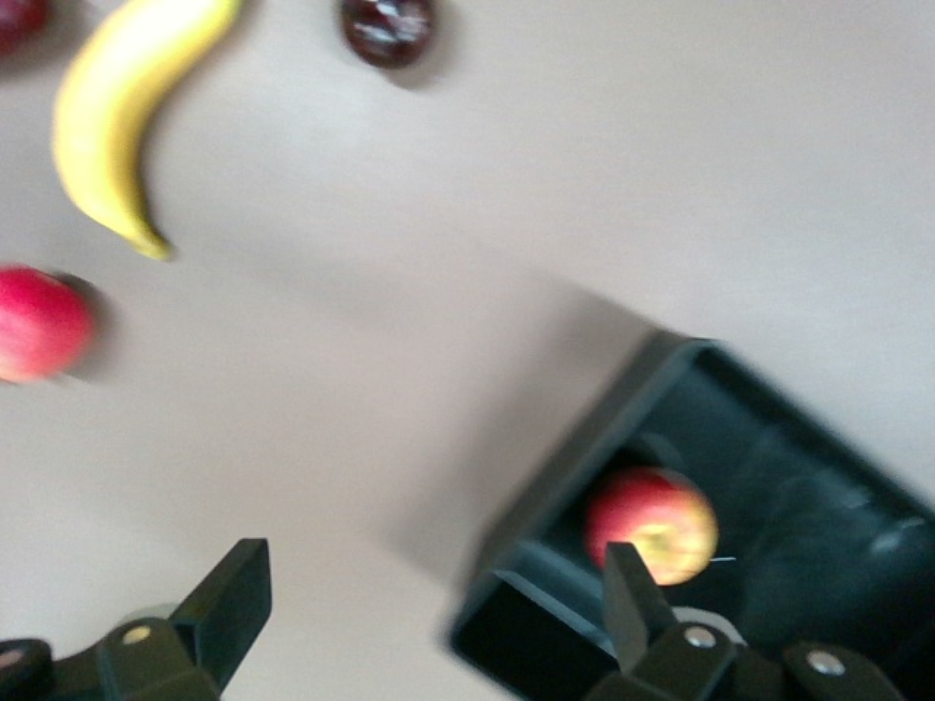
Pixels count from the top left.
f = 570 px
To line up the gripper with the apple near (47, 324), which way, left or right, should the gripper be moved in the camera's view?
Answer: Left.
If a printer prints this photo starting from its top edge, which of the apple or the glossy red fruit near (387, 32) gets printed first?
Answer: The glossy red fruit.
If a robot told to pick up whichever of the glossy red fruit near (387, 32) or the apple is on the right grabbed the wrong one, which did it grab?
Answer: The apple.
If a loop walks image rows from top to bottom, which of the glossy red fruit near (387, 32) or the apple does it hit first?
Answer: The glossy red fruit.
